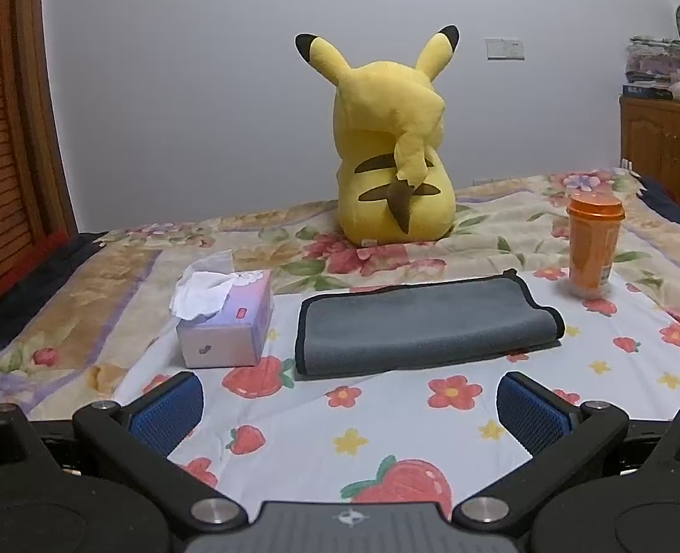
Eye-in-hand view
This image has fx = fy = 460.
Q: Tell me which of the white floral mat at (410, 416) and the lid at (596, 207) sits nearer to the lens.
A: the white floral mat
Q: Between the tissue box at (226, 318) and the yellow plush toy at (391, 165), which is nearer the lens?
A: the tissue box
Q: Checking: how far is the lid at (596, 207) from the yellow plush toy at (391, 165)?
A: 40.9 cm
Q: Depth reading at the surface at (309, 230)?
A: 100.0 cm
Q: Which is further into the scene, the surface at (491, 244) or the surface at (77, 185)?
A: the surface at (77, 185)
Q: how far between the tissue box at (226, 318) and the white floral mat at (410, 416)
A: 22.7 cm
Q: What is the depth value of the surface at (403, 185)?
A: 80.3 cm
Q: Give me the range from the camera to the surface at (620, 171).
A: 108.5 cm
